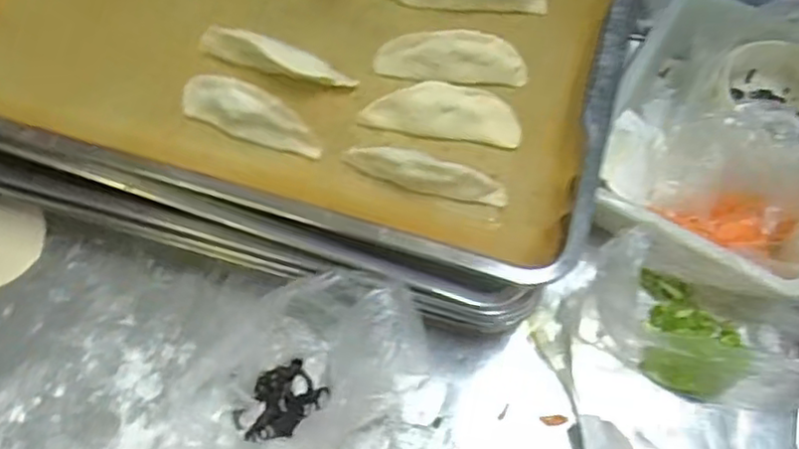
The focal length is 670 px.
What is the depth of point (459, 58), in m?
0.526
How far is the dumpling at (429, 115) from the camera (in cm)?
51.9
